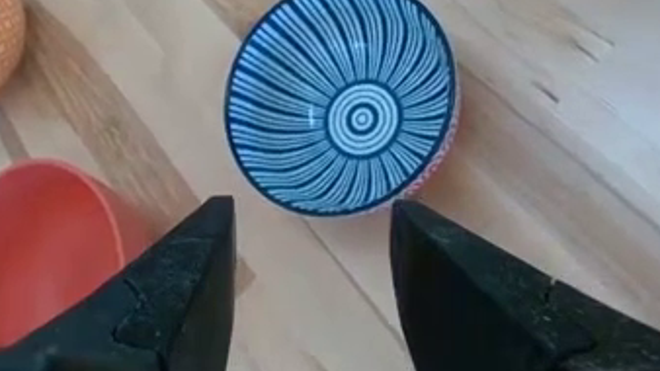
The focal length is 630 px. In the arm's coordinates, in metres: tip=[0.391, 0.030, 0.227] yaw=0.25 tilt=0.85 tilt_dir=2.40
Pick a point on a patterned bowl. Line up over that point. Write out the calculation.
Patterned bowl: pixel (340, 123)
Spot straight below the gripper: (543, 289)
Offset right in the picture: about -0.089 m
Offset up in the picture: about 0.091 m
Picture right, in the arm's axes = (cos(yaw), sin(yaw)) = (cos(0.25), sin(0.25)) = (0.969, 0.247)
Picture up, in the arm's axes = (-sin(yaw), cos(yaw)) = (-0.247, 0.969)
Move = offset right * picture right + offset up * picture up = -0.089 * (0.969, 0.247) + 0.091 * (-0.247, 0.969) = (-0.109, 0.066) m
Target = tip + move = (0.391, 0.030) + (-0.109, 0.066) = (0.282, 0.096) m
Length of the move = sqrt((-0.109)^2 + 0.066^2) = 0.127 m
Lined up to begin with (within 0.02 m)? 0.127 >= 0.02, so no
